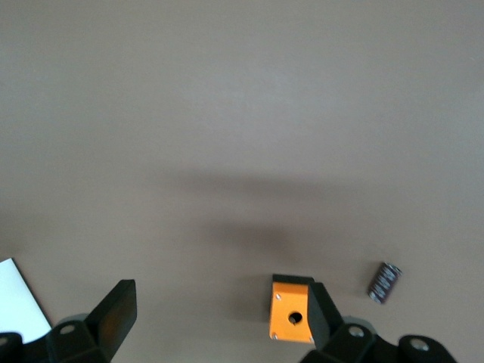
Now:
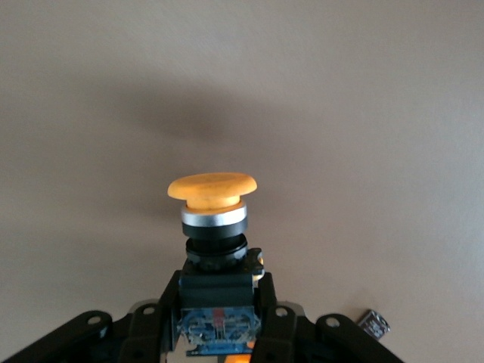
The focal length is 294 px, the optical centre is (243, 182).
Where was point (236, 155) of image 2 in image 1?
[252, 152]
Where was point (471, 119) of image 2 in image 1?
[411, 99]
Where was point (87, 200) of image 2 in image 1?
[170, 194]
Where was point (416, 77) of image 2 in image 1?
[358, 81]
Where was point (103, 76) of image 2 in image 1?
[173, 121]
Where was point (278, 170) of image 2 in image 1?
[281, 158]
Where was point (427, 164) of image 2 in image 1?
[389, 136]
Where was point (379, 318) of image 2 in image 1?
[391, 266]
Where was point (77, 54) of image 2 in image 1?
[160, 113]
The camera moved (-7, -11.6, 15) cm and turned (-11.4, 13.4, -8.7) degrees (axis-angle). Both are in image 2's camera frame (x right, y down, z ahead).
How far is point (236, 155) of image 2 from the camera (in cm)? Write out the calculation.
In image 1: (252, 152)
Lens distortion: small
Without the rotation = (252, 152) rotated by (11.4, -13.4, 8.7) degrees = (191, 86)
Parallax in y = 86 - 155 = -69 px
Pixels from centre = 86 - 182 = -96 px
Depth = (focal length * move down - pixels from centre * move ahead) / parallax = (294 * (-11.6) - (-96) * 15) / (-69) = (-3410.4 - (-1440)) / (-69) = -1970.4 / (-69) = 28.6 cm
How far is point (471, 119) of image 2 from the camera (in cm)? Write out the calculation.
In image 1: (411, 99)
Lens distortion: small
Without the rotation = (411, 99) rotated by (11.4, -13.4, 8.7) degrees = (351, 65)
Parallax in x = 351 - 471 = -120 px
Pixels from centre = 351 - 243 = 108 px
Depth = (focal length * move right - pixels from centre * move ahead) / parallax = (294 * (-7) - 108 * 15) / (-120) = (-2058 - 1620) / (-120) = -3678 / (-120) = 30.6 cm
